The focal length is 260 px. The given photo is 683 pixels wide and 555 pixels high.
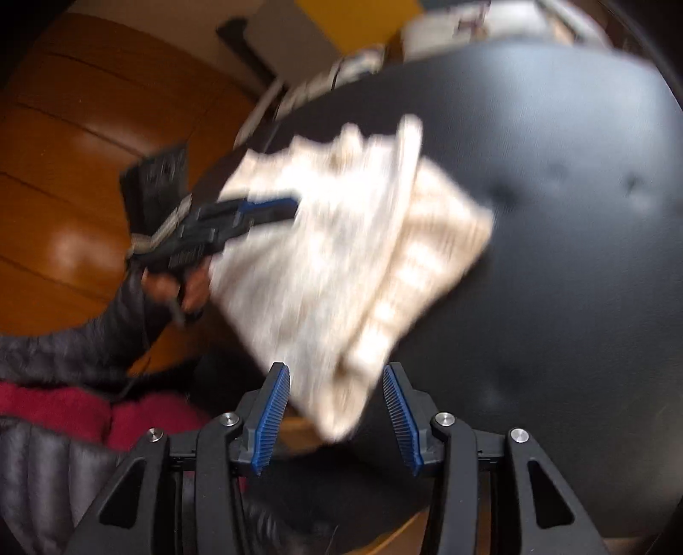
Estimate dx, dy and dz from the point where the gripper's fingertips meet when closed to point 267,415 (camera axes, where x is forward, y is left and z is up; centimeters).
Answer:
(-4.8, 2.5, -0.3)

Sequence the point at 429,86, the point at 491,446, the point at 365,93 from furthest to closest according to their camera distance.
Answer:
the point at 365,93
the point at 429,86
the point at 491,446

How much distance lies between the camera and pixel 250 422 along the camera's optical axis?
0.076 meters

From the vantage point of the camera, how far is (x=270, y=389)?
94mm

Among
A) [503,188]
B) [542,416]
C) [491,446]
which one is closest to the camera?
[491,446]

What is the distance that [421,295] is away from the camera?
0.196 m

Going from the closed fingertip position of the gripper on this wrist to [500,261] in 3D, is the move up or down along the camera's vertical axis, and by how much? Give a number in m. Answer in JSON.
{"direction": "up", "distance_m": 0.067}

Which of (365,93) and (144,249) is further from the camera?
(365,93)

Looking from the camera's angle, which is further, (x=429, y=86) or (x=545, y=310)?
(x=429, y=86)

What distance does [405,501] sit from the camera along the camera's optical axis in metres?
0.174

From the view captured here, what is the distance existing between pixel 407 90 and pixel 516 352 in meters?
0.421

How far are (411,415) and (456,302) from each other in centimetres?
15.0

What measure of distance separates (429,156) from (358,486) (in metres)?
0.366

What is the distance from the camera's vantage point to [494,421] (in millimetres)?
157

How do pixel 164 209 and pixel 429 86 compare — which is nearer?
pixel 164 209

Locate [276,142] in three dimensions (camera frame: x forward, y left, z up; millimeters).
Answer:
(578, 153, 398)

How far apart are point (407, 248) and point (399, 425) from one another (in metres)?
0.147

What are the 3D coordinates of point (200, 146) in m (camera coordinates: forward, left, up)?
(1.198, 0.796, 0.888)

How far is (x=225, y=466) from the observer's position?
0.182 feet

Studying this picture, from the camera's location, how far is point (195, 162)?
1.207 meters

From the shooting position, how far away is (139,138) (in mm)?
924

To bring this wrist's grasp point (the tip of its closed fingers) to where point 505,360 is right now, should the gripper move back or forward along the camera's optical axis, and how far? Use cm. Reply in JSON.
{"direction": "forward", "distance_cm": 3.7}

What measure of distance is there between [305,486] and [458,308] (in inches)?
9.84

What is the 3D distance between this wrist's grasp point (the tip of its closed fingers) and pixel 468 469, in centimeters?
8.4

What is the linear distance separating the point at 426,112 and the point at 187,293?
1.218ft

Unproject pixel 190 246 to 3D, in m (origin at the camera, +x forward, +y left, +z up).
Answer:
(0.174, 0.110, 0.039)

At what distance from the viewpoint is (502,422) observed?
15.2 cm
